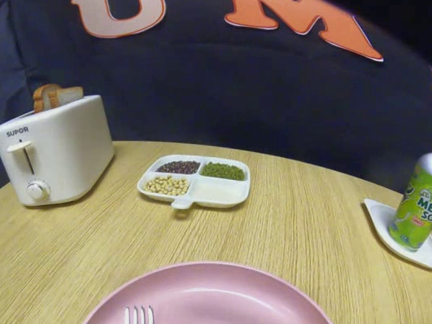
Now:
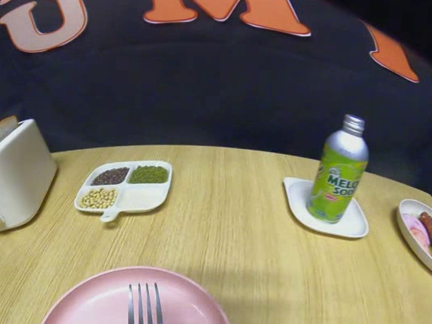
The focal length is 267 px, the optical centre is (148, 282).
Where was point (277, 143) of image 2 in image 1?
[345, 166]
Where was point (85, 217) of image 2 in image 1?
[148, 204]
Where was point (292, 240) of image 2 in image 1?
[380, 262]
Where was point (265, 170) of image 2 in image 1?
[342, 189]
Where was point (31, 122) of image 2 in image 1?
[96, 97]
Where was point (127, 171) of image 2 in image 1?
[197, 165]
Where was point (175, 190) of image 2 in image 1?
[254, 192]
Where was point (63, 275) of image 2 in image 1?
[118, 263]
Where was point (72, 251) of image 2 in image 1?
[132, 237]
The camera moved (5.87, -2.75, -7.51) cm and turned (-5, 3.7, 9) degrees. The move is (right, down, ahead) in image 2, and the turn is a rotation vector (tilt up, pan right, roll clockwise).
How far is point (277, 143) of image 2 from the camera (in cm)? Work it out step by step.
Same point in image 1: (345, 166)
Lens distortion: too large to triangulate
Depth ≈ 49.5 cm
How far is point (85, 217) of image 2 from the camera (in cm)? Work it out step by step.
Same point in image 1: (148, 204)
Lens distortion: too large to triangulate
Depth ≈ 40.0 cm
